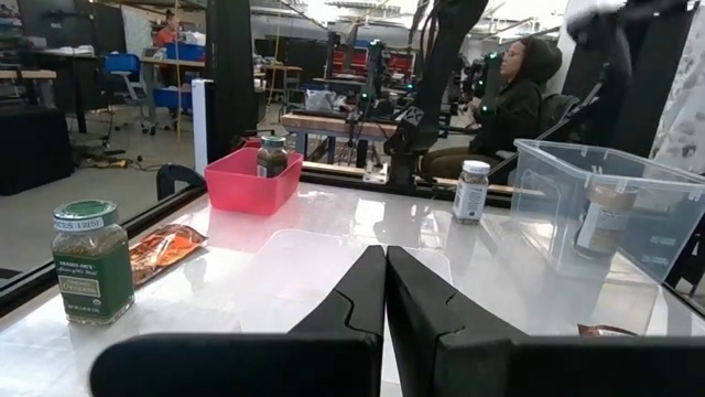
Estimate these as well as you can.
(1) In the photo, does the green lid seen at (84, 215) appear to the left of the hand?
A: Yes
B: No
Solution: A: Yes
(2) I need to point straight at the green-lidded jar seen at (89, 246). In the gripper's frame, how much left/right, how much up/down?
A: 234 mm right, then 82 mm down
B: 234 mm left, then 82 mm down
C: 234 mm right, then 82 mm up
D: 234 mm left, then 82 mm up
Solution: B: 234 mm left, then 82 mm down
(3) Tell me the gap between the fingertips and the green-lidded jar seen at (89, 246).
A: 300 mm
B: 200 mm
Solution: A: 300 mm
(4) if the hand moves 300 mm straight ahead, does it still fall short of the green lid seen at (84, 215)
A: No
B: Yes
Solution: A: No
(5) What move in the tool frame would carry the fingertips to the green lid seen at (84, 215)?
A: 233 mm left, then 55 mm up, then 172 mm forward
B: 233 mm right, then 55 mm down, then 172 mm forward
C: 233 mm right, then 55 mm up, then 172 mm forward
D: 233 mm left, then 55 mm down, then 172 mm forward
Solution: D: 233 mm left, then 55 mm down, then 172 mm forward
